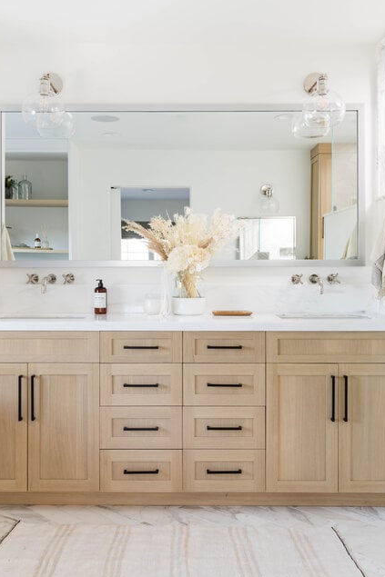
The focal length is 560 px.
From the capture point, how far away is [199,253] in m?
2.85

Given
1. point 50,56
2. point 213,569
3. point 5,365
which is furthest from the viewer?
point 50,56

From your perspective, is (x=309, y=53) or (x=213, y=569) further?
(x=309, y=53)

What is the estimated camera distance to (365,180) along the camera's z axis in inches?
124

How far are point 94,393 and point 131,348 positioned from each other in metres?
0.27

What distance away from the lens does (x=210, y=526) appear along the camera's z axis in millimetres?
2482

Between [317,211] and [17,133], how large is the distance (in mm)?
1730

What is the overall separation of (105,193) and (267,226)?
93cm

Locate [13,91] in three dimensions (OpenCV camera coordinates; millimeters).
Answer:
(-1006, -1108, 3118)

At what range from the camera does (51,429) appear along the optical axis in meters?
2.62

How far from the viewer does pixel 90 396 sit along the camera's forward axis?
2.61 m

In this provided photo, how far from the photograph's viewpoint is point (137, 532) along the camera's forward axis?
2405 mm

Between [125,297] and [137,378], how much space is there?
68cm

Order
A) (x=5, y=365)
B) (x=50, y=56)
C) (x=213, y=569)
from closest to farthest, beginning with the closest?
1. (x=213, y=569)
2. (x=5, y=365)
3. (x=50, y=56)

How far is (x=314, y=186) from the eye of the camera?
124 inches

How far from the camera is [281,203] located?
314 centimetres

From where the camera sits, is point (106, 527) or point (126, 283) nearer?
point (106, 527)

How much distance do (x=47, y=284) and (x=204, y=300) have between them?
910 mm

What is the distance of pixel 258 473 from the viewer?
2.62 meters

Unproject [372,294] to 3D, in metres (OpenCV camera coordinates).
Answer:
(1.01, 0.04, 3.17)

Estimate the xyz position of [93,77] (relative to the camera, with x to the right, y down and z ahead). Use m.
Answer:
(-0.55, -1.18, 3.12)

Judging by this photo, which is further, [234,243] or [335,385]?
[234,243]

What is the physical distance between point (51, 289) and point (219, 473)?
137 centimetres
